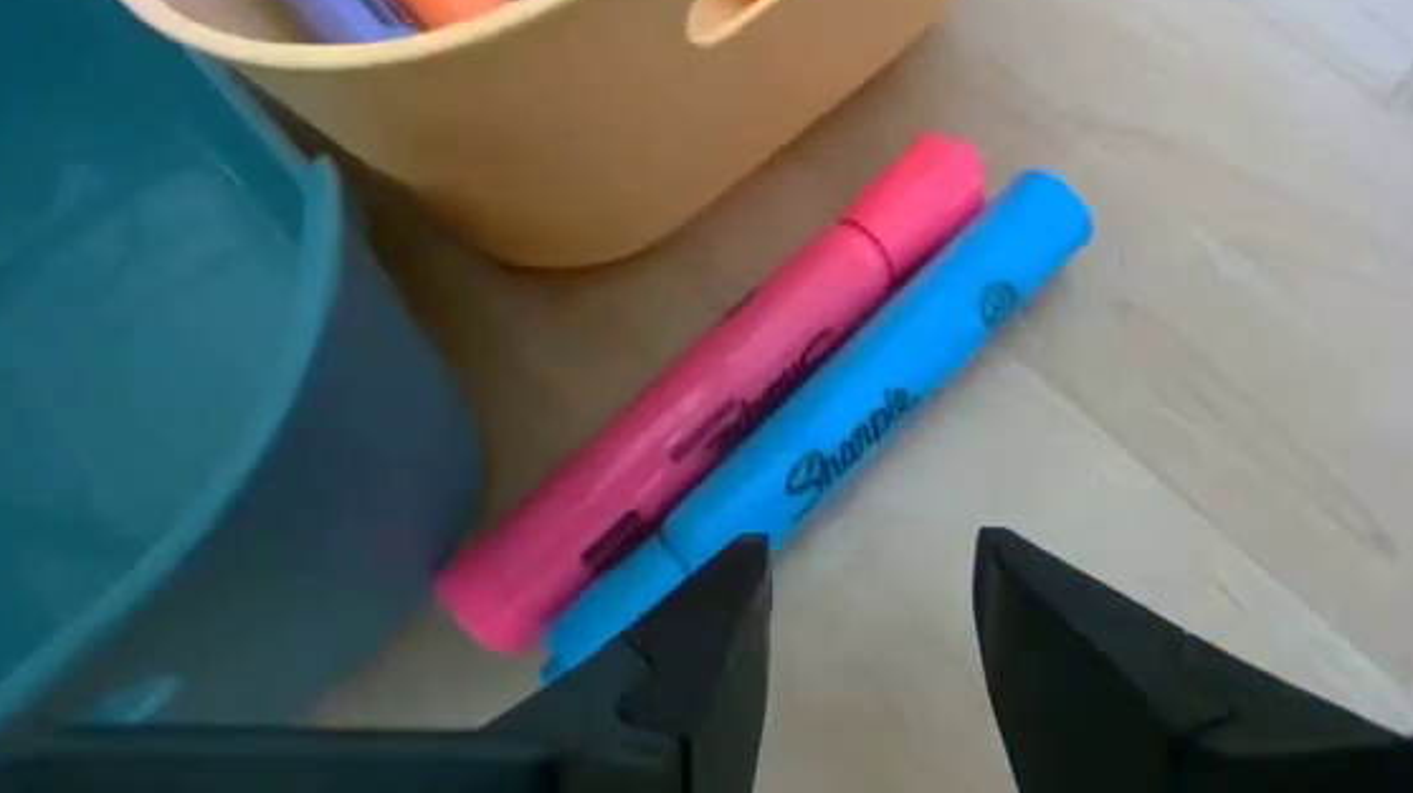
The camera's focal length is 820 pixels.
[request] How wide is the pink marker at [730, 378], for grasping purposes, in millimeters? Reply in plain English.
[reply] The pink marker at [730, 378] has a width of 17mm.
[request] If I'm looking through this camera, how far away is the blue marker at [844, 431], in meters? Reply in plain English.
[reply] The camera is separated from the blue marker at [844, 431] by 0.14m.
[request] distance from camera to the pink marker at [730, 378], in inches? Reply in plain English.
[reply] The depth of the pink marker at [730, 378] is 6in.
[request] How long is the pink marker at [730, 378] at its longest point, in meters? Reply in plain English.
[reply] The overall length of the pink marker at [730, 378] works out to 0.12m.
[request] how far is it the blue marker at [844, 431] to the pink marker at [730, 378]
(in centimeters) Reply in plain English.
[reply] The distance of the blue marker at [844, 431] from the pink marker at [730, 378] is about 2cm.
